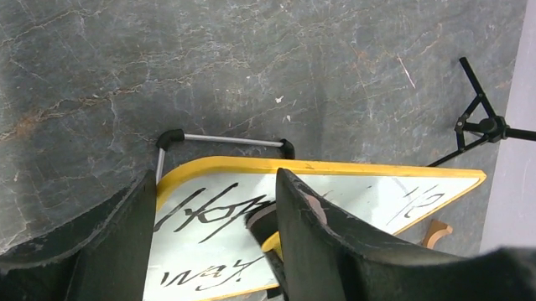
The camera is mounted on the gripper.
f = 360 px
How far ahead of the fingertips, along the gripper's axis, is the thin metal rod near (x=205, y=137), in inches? 4.8 in
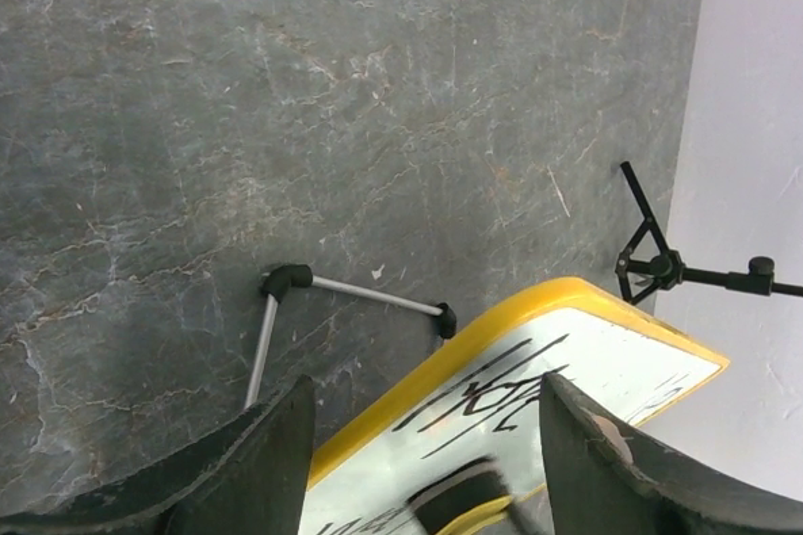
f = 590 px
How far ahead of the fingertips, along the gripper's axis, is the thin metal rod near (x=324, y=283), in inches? 4.4 in
